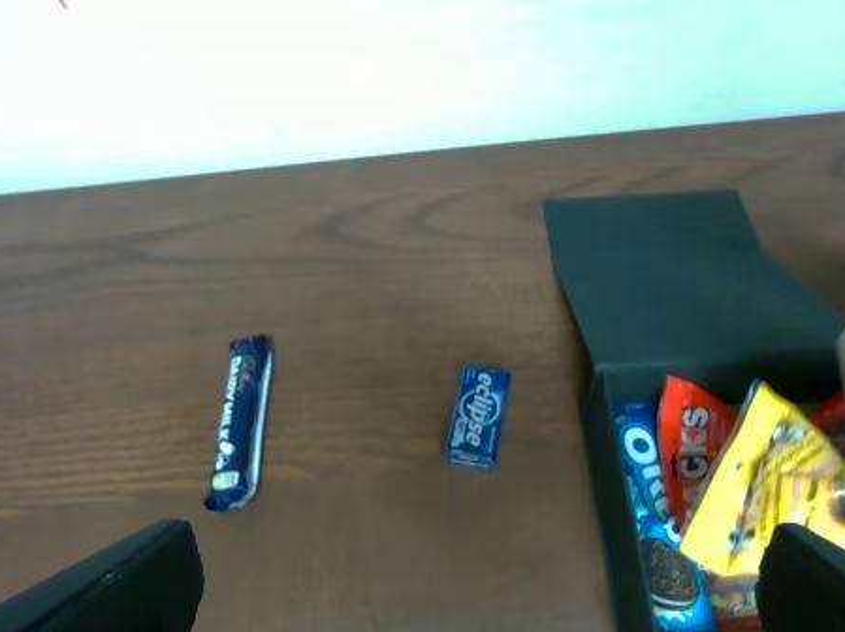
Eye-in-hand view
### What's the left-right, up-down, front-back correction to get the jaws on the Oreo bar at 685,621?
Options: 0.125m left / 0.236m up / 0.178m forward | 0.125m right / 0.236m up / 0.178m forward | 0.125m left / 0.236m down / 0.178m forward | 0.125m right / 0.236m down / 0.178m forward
0.125m right / 0.236m down / 0.178m forward

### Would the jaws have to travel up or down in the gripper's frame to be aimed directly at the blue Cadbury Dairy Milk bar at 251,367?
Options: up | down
down

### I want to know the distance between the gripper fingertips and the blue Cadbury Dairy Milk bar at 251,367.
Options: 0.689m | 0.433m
0.433m

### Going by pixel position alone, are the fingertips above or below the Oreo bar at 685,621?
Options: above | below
above

